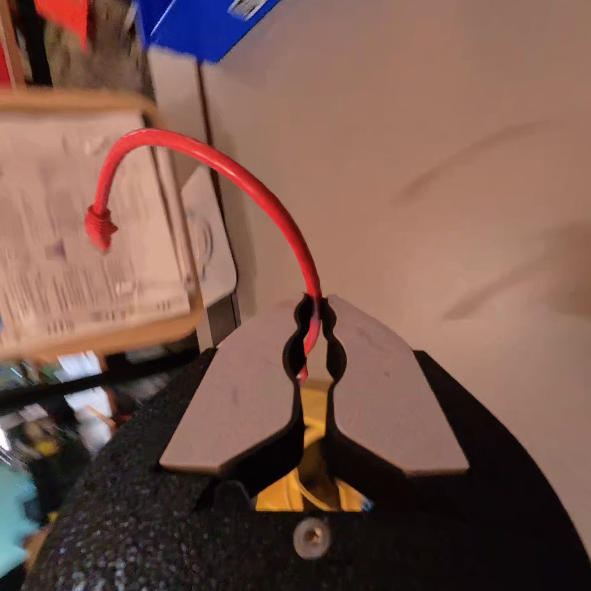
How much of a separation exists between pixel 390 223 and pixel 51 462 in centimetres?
301.4

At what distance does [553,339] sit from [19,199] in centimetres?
61.0

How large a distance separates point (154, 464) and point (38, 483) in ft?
10.576

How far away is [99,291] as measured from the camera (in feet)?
1.452

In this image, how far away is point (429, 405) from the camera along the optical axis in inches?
2.83

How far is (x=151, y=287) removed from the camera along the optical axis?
456 millimetres

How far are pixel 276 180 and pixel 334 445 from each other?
440 millimetres

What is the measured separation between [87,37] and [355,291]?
3675 mm

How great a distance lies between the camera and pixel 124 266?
0.452m

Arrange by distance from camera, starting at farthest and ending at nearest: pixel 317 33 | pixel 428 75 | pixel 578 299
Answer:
pixel 317 33
pixel 428 75
pixel 578 299

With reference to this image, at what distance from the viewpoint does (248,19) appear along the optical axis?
44.4 centimetres

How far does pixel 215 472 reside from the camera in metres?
0.060

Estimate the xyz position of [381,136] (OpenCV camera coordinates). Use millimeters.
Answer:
(92, -163, 339)

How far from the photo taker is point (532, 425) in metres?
0.253

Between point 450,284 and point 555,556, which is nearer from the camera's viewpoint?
point 555,556

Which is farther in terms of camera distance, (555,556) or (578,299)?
(578,299)

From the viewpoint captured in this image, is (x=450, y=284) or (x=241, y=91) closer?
(x=450, y=284)

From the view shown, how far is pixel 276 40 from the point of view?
43.3 centimetres

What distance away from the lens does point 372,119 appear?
34.4cm

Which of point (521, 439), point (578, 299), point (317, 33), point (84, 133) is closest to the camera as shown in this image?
point (578, 299)

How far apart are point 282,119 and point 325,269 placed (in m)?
0.208

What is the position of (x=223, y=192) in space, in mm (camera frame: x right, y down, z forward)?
(-118, -169, 557)

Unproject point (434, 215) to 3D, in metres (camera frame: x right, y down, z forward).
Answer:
(0.137, -0.076, 0.304)
